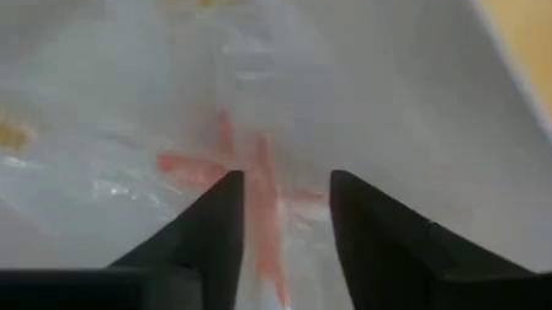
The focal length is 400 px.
Give me the fingertip distance to the white tray @ (440, 33). Roughly is fine.
About 87 mm
